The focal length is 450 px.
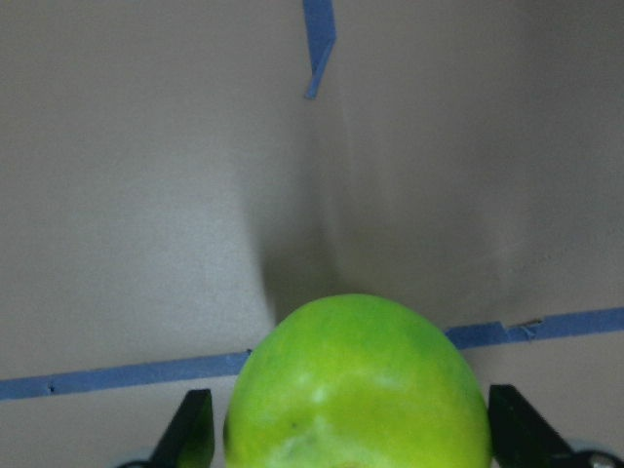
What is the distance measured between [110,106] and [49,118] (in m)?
0.025

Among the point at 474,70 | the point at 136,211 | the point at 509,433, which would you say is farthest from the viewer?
the point at 136,211

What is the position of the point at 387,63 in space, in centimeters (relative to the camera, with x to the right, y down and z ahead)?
(2.5, -5.8, 15.6)

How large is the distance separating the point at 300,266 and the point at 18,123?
4.69 inches

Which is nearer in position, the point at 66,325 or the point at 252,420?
the point at 252,420

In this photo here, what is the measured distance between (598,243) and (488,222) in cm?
4.1

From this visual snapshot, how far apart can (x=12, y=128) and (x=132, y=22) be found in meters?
0.062

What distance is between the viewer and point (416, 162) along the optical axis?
0.535ft

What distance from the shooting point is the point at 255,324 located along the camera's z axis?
0.599 ft

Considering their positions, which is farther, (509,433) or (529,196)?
(529,196)

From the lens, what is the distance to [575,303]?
0.564 feet

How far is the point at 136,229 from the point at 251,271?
47mm

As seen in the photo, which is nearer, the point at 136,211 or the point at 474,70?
the point at 474,70

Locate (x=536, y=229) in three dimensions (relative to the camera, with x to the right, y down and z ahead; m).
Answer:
(0.082, -0.002, 0.166)

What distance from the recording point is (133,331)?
18.7 centimetres

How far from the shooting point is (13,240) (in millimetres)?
181

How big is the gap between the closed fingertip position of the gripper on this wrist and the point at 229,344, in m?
0.054

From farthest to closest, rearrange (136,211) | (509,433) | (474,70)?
1. (136,211)
2. (474,70)
3. (509,433)

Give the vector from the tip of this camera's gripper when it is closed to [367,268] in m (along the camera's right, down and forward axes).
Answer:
(0.009, -0.044, 0.014)

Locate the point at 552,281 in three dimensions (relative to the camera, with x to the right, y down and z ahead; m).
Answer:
(0.090, 0.018, 0.170)

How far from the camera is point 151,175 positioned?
6.72 inches

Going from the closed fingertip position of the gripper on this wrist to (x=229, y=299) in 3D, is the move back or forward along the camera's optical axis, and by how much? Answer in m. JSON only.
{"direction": "forward", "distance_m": 0.021}

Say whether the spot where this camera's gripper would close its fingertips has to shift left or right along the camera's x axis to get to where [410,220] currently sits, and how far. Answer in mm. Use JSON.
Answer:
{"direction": "right", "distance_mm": 24}

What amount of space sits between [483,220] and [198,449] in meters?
0.122

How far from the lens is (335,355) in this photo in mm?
137

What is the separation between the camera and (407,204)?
0.167m

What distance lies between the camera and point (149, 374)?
192mm
